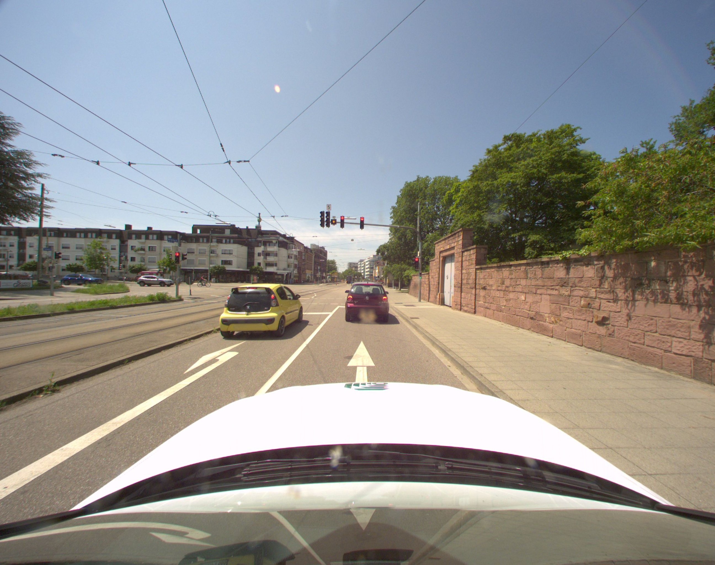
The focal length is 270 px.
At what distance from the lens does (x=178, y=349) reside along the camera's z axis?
6.01 m

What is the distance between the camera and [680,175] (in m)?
4.11

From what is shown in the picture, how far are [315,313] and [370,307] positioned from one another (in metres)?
3.29

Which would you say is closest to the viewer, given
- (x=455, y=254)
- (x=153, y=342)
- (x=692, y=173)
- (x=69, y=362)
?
(x=692, y=173)

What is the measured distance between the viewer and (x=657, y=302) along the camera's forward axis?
4.21m

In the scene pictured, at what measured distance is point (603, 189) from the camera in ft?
14.6

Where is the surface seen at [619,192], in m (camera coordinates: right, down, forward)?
(4.22, -1.42, 4.38)

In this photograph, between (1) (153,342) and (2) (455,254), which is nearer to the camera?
(1) (153,342)

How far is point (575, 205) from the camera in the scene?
15.7ft

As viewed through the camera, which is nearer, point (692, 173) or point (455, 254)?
point (692, 173)

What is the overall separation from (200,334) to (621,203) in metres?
9.48

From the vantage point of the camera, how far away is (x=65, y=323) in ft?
27.6

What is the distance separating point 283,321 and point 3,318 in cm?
902

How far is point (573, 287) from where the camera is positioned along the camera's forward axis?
5.92m

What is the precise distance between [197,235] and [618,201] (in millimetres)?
80147

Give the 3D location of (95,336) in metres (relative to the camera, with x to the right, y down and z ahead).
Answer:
(-6.73, 1.40, 6.74)

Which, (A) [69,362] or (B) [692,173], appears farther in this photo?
(A) [69,362]

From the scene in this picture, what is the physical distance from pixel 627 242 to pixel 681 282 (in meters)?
0.85

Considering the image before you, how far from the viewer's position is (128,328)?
7.84m

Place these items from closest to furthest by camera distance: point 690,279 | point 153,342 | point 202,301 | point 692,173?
point 690,279, point 692,173, point 153,342, point 202,301

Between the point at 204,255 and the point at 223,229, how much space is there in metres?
8.65

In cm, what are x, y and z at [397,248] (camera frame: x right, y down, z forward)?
(400, -360, 3048)

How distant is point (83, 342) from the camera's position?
6097 millimetres
